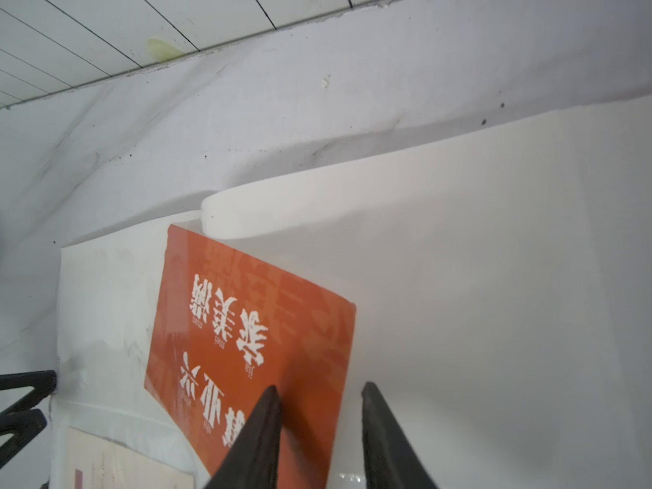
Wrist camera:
**Question:** From the camera's point of view, how much farther is point (75, 399) than point (550, 319)?
**Answer:** 4.4 inches

**Question:** Find the difference in distance from the camera, point (124, 149) versus point (319, 454).
**Answer:** 5.6 inches

**Question:** Work out which of point (164, 203) and point (74, 53) is closer to the camera.
**Answer:** point (164, 203)

**Question:** How far does the camera sit from point (170, 188)?
**Answer:** 7.7 inches

